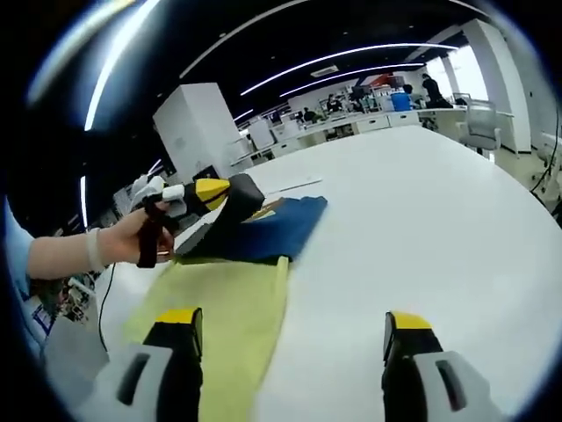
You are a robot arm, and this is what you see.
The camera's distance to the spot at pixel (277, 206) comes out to 38.2 centimeters.
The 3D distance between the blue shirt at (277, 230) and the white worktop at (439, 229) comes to 23.3 centimeters.
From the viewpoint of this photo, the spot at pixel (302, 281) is 19.4 centimeters away.
